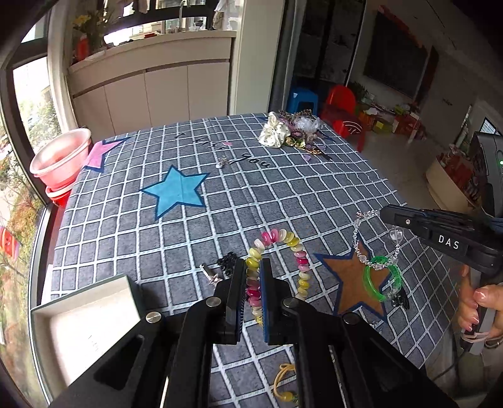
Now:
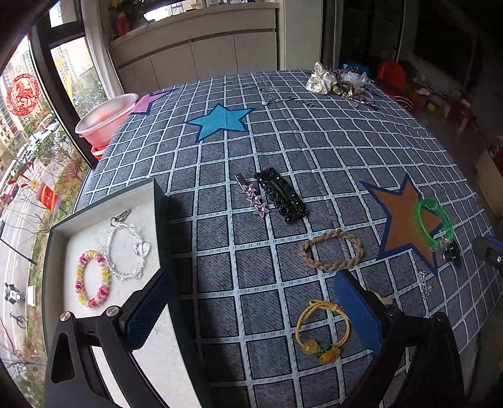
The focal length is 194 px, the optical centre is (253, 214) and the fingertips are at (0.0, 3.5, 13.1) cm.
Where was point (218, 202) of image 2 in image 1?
[188, 292]
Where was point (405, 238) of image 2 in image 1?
[355, 298]
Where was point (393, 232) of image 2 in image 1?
[345, 295]
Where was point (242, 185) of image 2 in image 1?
[208, 276]
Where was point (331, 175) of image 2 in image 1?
[287, 252]
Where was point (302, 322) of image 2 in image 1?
[277, 381]
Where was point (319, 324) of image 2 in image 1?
[291, 379]
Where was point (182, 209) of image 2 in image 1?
[157, 299]
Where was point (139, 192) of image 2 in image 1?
[114, 285]
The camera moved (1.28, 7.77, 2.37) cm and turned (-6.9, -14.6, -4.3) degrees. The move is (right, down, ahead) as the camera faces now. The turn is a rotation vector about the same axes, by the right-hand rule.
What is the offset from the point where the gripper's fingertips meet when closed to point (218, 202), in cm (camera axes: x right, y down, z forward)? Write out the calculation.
In image 1: (188, 292)
Lens distortion: too large to triangulate
Depth by eye ≈ 21.4 cm
Right of the camera ≈ -4.0 cm
Down from the camera ≈ -1.4 cm
From the fingertips = (right, down, depth) − fingertips = (-4.0, -1.4, 21.4) − (0.0, 3.5, 13.1) = (-4.0, -4.9, 8.3) cm
Between the fingers? no
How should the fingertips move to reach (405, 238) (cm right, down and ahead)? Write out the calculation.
In image 1: (355, 298)
Lens distortion: too large to triangulate
Depth by eye ≈ 17.5 cm
Right of the camera ≈ 17.7 cm
Down from the camera ≈ 2.8 cm
From the fingertips = (right, down, depth) − fingertips = (17.7, 2.8, 17.5) − (0.0, 3.5, 13.1) = (17.7, -0.7, 4.4) cm
Between the fingers? no
